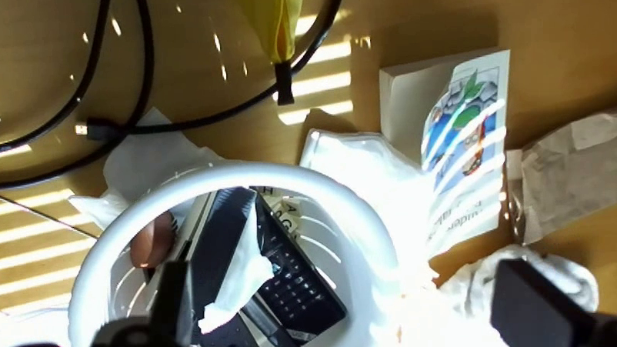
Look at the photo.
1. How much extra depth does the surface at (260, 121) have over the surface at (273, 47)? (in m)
Approximately 0.072 m.
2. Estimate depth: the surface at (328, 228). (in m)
Approximately 0.519 m.
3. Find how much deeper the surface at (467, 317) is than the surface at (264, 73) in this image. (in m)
Approximately 0.157 m.
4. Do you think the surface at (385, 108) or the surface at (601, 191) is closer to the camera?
The surface at (385, 108).
